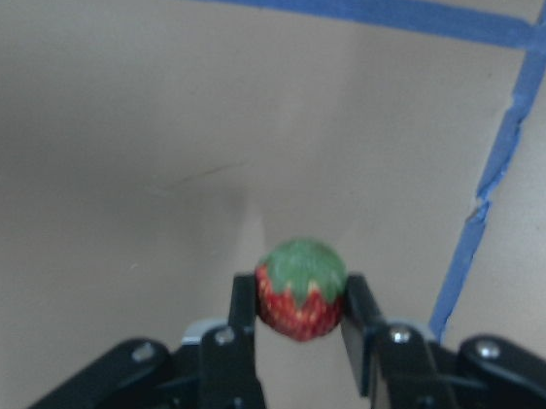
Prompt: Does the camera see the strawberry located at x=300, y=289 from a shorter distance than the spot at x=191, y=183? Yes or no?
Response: yes

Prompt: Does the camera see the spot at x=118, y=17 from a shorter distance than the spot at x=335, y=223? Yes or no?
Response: yes

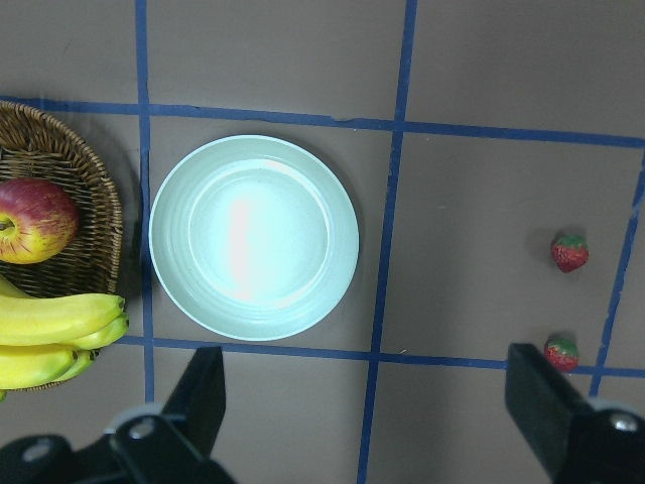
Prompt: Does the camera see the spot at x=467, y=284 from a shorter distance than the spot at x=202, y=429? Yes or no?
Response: no

